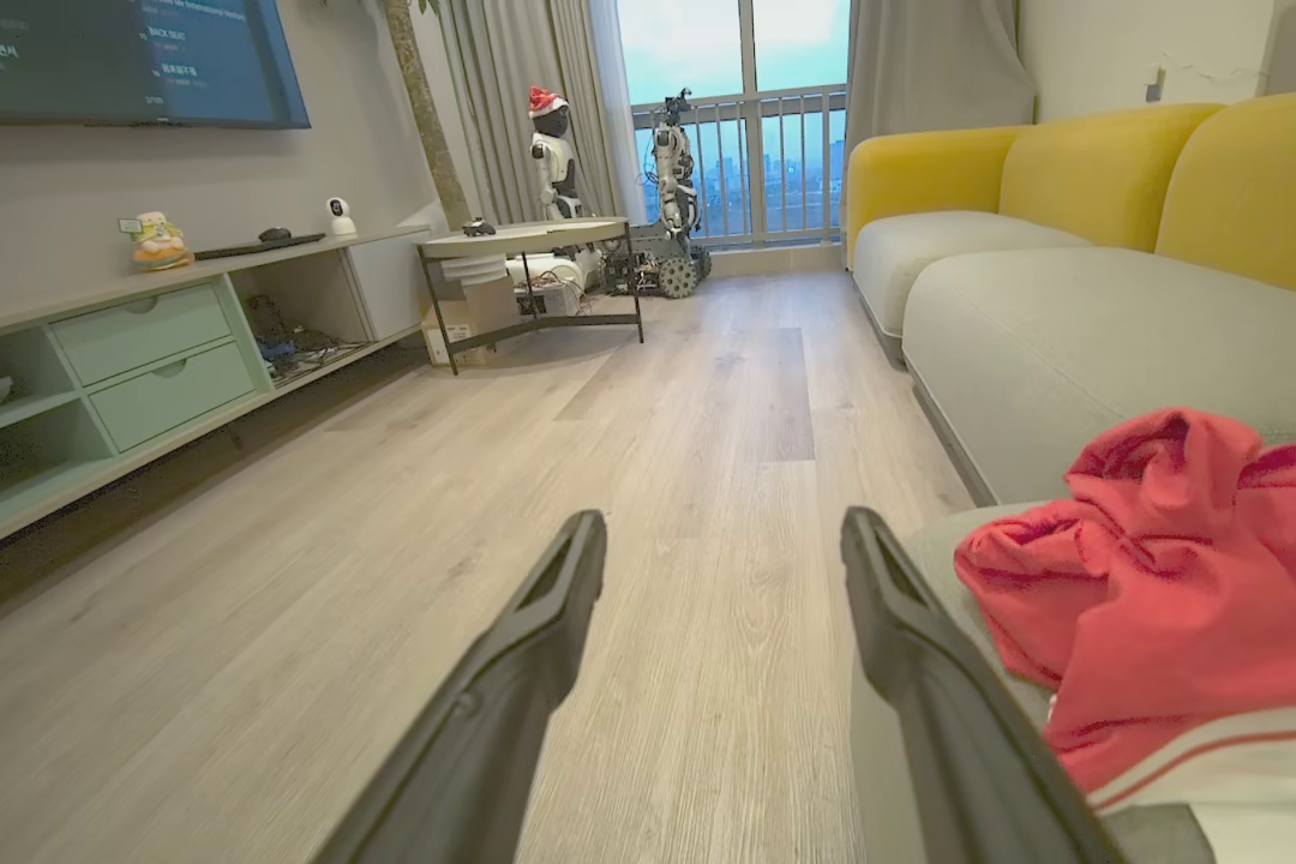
<question>Looking at the picture, what's the actual width of the low green-drawer cabinet?</question>
<answer>0.14 metres.</answer>
<question>What is the length of the low green-drawer cabinet at its widest or tallest, whichever is longer?</question>
<answer>0.34 metres.</answer>
<question>how far away is the low green-drawer cabinet from the camera in this shot</question>
<answer>1.28 metres.</answer>
